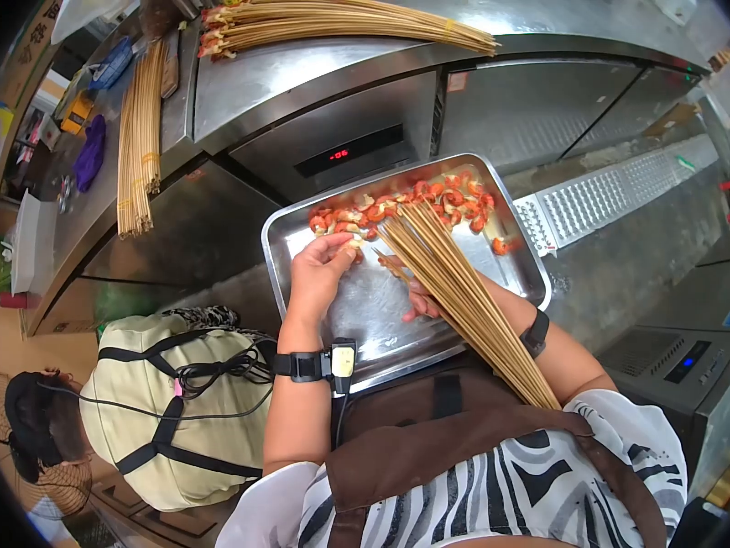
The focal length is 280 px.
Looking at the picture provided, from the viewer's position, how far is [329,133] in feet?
1.446

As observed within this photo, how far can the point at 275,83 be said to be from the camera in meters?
0.285

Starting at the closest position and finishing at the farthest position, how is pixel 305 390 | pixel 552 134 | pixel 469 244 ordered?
pixel 305 390 → pixel 469 244 → pixel 552 134

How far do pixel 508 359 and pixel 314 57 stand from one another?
43.7 centimetres

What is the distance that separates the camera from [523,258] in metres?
0.392

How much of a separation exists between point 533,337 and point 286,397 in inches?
11.90

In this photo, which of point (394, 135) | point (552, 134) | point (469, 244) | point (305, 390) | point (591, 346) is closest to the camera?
point (305, 390)

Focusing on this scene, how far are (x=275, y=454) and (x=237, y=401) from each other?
209mm

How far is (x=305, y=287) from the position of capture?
32.6 centimetres

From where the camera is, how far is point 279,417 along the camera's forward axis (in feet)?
0.954

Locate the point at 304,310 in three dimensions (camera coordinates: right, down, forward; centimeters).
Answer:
(-7.1, 4.3, 32.0)

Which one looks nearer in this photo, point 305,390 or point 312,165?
point 305,390

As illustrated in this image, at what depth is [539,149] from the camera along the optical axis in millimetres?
963

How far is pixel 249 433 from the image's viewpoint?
17.03 inches

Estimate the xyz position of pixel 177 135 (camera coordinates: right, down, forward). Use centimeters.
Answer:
(-26.4, -18.8, 29.1)

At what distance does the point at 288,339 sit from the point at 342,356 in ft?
0.223

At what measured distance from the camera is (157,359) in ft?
1.160

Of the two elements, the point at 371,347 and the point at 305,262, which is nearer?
the point at 305,262

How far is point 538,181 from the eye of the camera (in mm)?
975

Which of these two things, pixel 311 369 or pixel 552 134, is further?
pixel 552 134

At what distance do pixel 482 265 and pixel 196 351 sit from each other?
519 mm

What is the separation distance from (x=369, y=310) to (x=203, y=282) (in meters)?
1.077

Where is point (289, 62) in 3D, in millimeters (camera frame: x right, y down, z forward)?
(-104, -278, 285)
